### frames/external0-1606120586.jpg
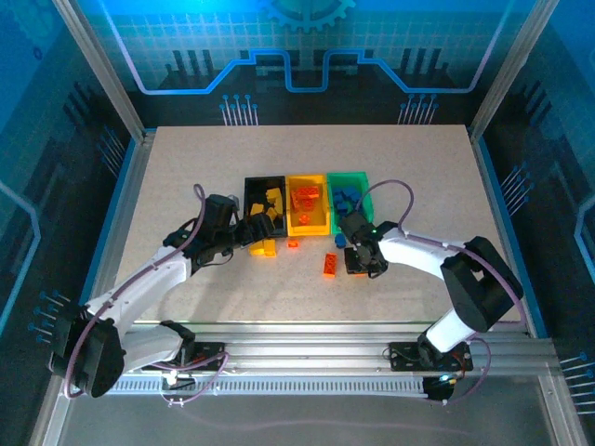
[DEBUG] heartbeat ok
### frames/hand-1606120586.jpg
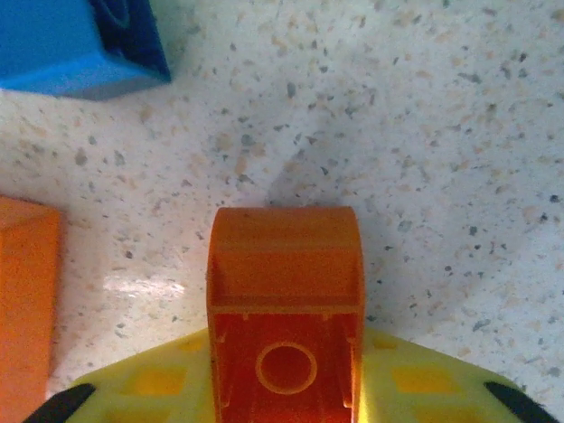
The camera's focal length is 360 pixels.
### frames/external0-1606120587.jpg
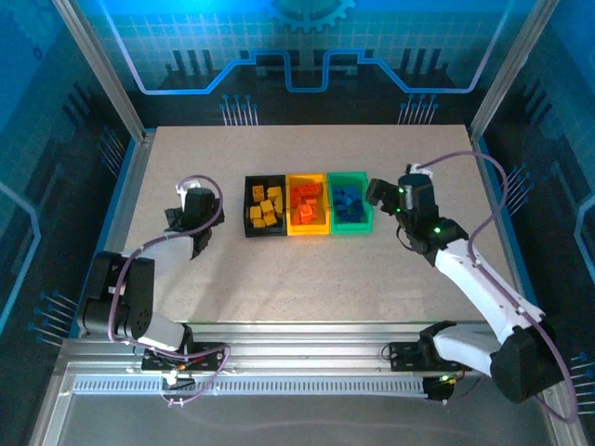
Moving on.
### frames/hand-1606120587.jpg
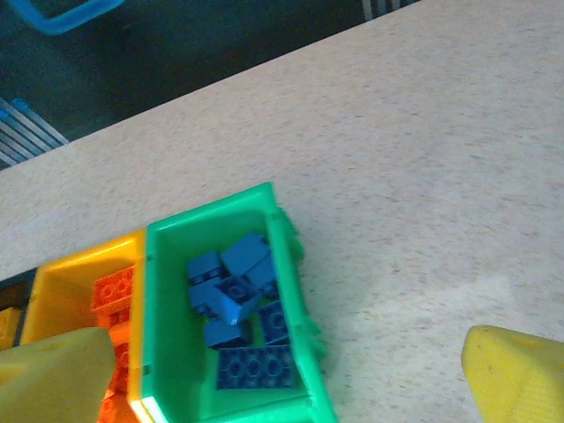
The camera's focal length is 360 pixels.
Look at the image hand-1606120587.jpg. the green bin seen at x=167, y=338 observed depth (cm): 26.7
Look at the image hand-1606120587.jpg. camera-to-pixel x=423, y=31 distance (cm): 43.3
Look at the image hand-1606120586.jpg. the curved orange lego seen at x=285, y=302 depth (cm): 7.1
